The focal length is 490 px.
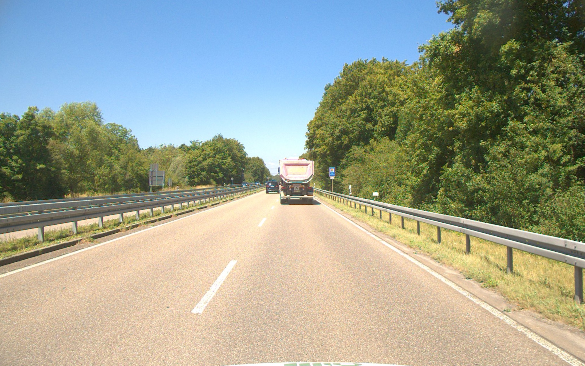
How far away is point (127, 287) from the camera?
23.6 feet

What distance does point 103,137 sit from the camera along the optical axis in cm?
5802

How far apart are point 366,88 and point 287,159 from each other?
1271 centimetres

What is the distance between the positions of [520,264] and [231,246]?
250 inches

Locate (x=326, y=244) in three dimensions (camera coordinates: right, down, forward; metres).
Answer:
(0.73, 1.54, 12.42)

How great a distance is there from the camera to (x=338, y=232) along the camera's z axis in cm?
1534

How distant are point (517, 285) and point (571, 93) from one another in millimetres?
8538

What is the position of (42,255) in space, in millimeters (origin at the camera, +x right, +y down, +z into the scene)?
(-5419, 1526, 10448)

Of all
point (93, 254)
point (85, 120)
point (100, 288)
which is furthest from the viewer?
point (85, 120)

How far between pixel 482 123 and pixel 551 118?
2308mm

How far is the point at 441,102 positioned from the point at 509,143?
14.6 feet

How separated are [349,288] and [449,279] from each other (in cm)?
173

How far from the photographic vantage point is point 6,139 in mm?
41793

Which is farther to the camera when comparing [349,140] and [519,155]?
[349,140]

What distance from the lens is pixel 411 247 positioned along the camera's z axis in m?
11.8

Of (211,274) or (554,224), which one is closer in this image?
(211,274)

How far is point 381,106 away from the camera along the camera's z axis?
4997 centimetres

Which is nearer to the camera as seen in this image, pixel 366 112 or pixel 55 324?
pixel 55 324

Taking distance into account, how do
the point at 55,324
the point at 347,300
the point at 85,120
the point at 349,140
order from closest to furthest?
the point at 55,324
the point at 347,300
the point at 349,140
the point at 85,120

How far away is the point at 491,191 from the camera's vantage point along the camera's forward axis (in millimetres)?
14621

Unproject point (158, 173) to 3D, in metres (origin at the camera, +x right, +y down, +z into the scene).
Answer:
(-19.74, -0.95, 69.92)

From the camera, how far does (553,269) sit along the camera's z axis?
8.48 meters

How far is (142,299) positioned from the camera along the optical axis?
6.52m
